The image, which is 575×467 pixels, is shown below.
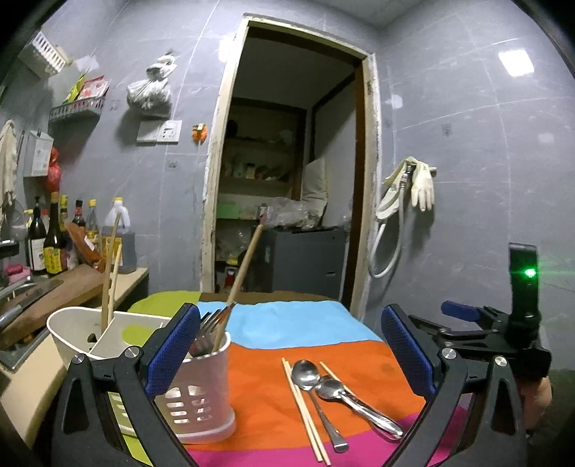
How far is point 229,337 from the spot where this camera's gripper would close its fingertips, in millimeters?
75

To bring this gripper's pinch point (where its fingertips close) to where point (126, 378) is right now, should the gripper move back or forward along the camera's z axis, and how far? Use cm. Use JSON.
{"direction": "back", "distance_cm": 8.2}

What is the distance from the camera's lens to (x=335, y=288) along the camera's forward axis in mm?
1412

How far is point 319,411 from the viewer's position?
0.210 m

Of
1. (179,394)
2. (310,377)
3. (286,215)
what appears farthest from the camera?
(286,215)

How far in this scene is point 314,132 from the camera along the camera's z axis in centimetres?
193.1

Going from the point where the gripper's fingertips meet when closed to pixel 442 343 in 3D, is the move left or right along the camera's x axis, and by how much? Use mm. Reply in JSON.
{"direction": "right", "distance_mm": 121}

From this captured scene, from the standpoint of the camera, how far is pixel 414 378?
6.5 cm

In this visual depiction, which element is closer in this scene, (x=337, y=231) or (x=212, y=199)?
(x=212, y=199)

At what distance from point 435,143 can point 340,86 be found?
1.109 metres

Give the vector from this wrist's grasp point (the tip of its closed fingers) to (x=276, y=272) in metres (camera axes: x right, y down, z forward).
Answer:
(-0.066, 0.137, 1.107)

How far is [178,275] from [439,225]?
1.024m

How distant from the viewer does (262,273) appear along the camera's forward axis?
1388mm

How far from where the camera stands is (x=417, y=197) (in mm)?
719

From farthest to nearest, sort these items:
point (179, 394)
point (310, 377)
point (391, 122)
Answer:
point (391, 122)
point (310, 377)
point (179, 394)

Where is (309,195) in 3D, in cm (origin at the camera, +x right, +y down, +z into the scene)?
(17.7, -39.8, 183.4)

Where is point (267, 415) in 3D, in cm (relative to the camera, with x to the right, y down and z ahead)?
(-2.5, 20.4, 20.1)

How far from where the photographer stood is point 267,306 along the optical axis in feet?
1.598

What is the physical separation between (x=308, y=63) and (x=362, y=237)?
1328 mm

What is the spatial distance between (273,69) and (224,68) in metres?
0.952

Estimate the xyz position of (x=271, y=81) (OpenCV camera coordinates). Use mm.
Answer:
(-148, -1383, 1524)

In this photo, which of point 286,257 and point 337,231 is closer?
point 286,257

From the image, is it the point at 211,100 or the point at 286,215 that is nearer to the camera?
the point at 211,100

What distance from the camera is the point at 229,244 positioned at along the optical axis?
2001 millimetres

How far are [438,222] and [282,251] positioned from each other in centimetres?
81.8

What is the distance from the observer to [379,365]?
0.302 meters

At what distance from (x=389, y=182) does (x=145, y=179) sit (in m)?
0.985
